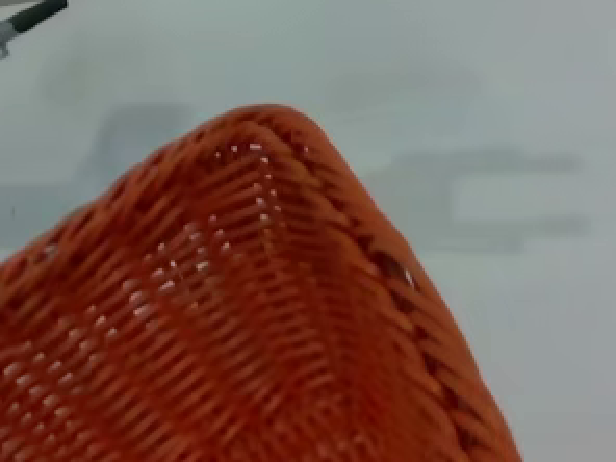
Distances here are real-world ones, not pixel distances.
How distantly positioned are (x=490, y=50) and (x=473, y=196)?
16.5 cm

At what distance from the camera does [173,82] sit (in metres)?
0.795

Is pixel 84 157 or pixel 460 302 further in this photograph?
pixel 84 157

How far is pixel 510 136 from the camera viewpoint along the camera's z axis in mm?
679

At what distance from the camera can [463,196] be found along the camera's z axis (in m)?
0.634

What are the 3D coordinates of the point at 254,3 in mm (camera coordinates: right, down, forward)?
(-37, -161, 880)

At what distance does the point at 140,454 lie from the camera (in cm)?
46.7

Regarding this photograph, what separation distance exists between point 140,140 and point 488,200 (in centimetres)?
22.3

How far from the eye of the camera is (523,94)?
0.715 metres

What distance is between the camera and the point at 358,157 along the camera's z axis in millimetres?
681

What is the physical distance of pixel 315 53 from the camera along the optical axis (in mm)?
797

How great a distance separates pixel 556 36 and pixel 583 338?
288 millimetres

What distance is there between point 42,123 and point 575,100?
32.2 cm

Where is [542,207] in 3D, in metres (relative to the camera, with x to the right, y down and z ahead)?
(0.114, -0.012, 0.619)

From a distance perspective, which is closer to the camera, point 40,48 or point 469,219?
point 469,219

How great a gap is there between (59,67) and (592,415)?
47.3 centimetres

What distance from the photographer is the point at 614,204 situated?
0.613 metres

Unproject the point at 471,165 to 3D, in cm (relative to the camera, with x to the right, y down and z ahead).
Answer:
(8.5, -3.4, 65.7)

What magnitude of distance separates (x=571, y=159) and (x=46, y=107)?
0.336m

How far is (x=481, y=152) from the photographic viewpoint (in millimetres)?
668
